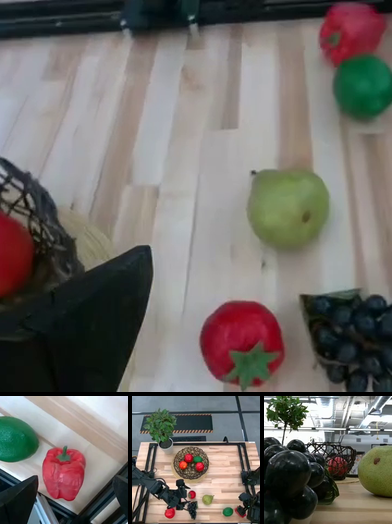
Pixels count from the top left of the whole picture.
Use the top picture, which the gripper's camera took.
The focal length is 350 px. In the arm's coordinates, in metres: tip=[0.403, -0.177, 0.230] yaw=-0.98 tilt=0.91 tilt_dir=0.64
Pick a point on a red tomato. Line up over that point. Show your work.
Red tomato: pixel (242, 343)
Spot straight below the gripper: (274, 354)
Gap right in the picture ≈ -0.024 m
Gap up in the picture ≈ 0.006 m
Picture right, in the arm's axes = (cos(yaw), sin(yaw)) = (cos(-0.98), sin(-0.98)) = (0.557, -0.830)
Picture up, in the arm's axes = (-sin(yaw), cos(yaw)) = (0.830, 0.557)
Move = gap right · picture right + gap up · picture up = -0.024 · (0.557, -0.830) + 0.006 · (0.830, 0.557) = (-0.008, 0.023) m
New position = tip + move = (0.403, -0.177) + (-0.008, 0.023) = (0.395, -0.154) m
Length of the move = √((-0.008)² + 0.023²) = 0.024 m
Already lined up (within 0.02 m)? 0.024 ≥ 0.02, so no
